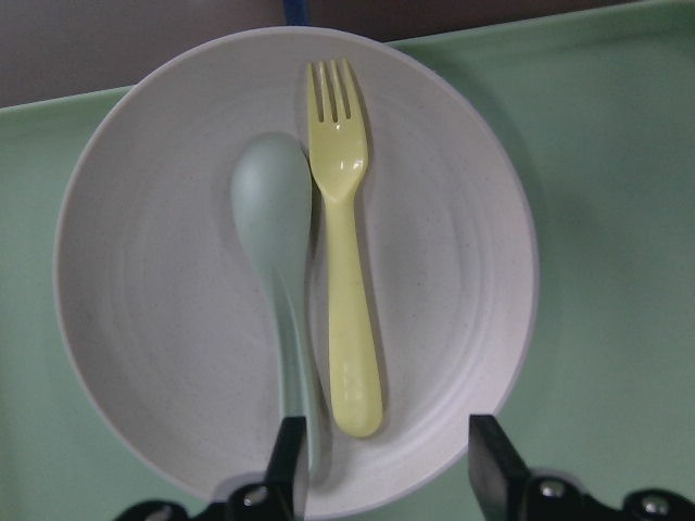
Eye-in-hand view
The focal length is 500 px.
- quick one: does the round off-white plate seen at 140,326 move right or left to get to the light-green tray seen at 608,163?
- Right
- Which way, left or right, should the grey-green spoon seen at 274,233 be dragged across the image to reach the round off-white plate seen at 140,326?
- Left
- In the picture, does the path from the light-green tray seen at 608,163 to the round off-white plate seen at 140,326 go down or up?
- Down
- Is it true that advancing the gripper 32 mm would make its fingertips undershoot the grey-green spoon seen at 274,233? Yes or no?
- Yes
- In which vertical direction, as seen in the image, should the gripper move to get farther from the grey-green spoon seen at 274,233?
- Down
